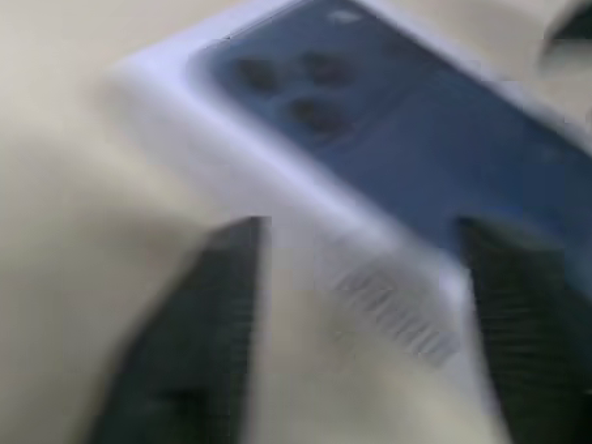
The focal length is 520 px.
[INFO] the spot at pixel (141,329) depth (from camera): 0.074 metres.
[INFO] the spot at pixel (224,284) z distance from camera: 0.079 metres.
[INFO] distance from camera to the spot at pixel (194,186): 0.136 metres.
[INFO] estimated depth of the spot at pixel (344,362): 0.117 metres.
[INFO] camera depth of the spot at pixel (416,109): 0.150 metres.
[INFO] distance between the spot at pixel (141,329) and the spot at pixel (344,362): 0.057 metres.
